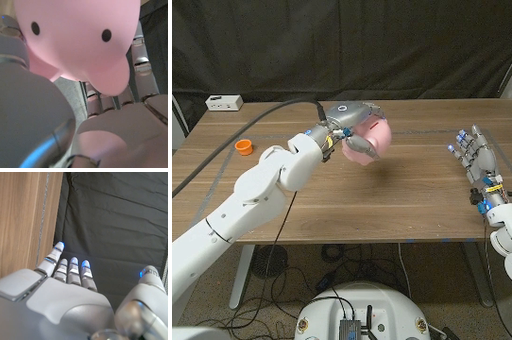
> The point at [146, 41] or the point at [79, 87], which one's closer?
The point at [146, 41].
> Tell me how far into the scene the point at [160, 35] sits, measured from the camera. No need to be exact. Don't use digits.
Four hundred fifty-five millimetres.
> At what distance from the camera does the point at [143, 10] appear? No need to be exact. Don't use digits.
Four hundred eighty-five millimetres.
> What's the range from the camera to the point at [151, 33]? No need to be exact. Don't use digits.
Four hundred seventy-nine millimetres.
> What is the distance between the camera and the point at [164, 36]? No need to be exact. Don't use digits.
Four hundred forty-six millimetres.
